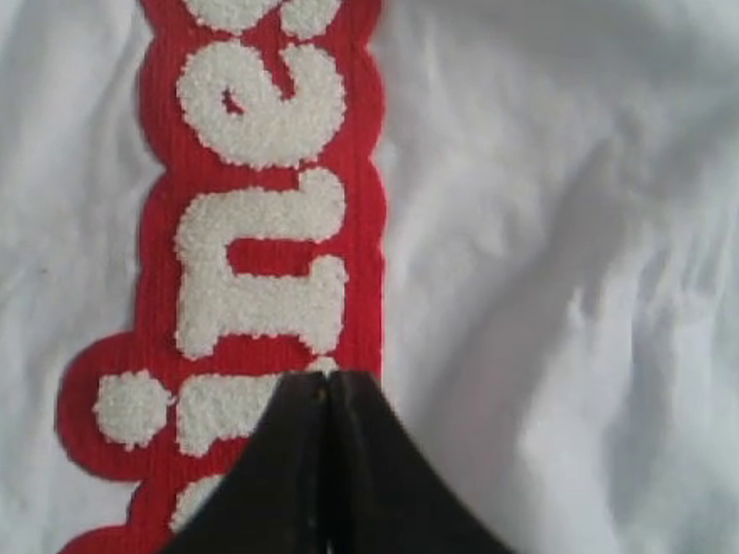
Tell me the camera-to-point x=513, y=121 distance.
224 mm
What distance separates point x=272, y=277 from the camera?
210 mm
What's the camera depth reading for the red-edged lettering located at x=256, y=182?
210 mm
